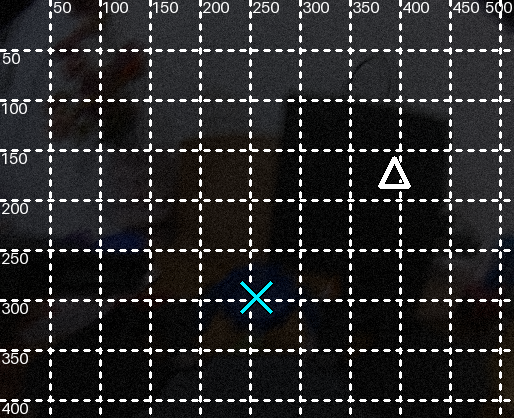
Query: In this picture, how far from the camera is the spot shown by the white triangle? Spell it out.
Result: Two hundred seventy-seven millimetres.
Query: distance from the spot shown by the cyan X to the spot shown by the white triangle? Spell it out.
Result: Two hundred fifty-nine millimetres.
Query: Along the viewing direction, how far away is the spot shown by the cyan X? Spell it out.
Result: One hundred forty-one millimetres.
